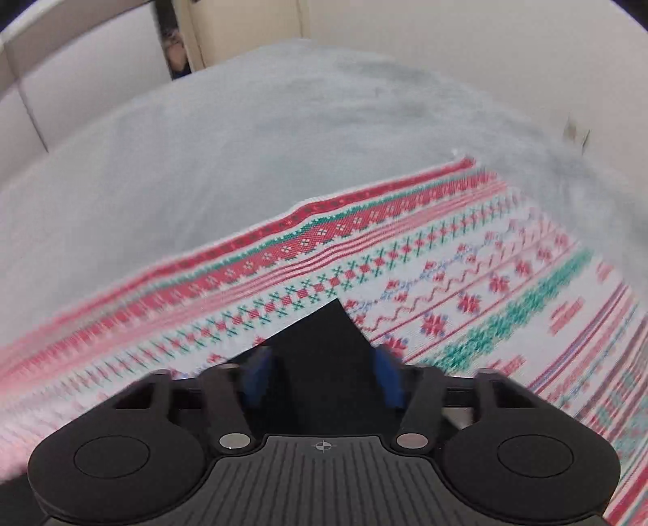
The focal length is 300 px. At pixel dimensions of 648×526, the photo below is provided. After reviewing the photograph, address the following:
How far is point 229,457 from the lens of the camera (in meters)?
0.051

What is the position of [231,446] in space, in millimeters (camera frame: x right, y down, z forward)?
(-21, 35, 54)

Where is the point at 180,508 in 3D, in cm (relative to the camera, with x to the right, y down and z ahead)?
(-2.5, 3.8, 3.5)

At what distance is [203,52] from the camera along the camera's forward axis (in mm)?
1141

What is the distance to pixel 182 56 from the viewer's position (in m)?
1.056

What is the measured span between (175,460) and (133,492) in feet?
0.040

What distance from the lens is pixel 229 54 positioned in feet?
4.101

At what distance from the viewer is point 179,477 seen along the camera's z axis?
0.042 meters

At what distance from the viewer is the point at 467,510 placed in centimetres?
3.5

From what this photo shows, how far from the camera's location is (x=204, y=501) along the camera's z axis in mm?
38

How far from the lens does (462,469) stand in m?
0.045

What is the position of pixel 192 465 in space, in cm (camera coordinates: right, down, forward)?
(-2.6, 3.5, 4.6)

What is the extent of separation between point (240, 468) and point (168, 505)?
17 mm

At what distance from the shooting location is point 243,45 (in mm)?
1250
